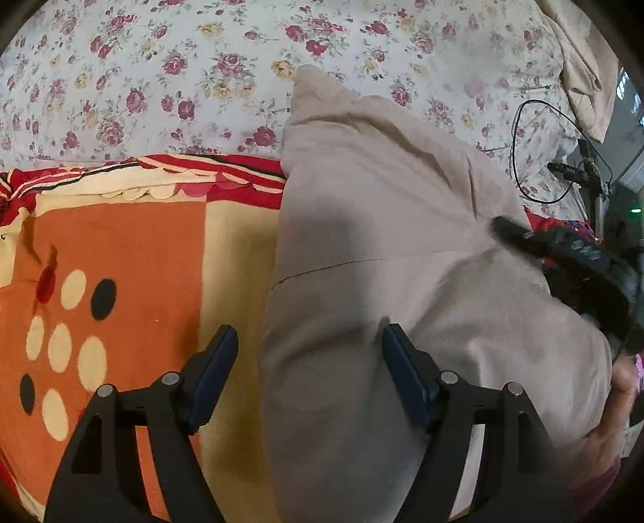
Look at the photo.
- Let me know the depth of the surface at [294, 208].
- 146 millimetres
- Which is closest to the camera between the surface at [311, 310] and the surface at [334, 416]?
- the surface at [334, 416]
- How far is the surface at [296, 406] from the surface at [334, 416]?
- 17 millimetres
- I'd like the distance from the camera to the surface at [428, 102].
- 245 millimetres
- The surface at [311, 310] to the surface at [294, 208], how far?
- 64 millimetres
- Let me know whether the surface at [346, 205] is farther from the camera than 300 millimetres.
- no
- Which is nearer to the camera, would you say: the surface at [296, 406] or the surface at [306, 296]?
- the surface at [296, 406]
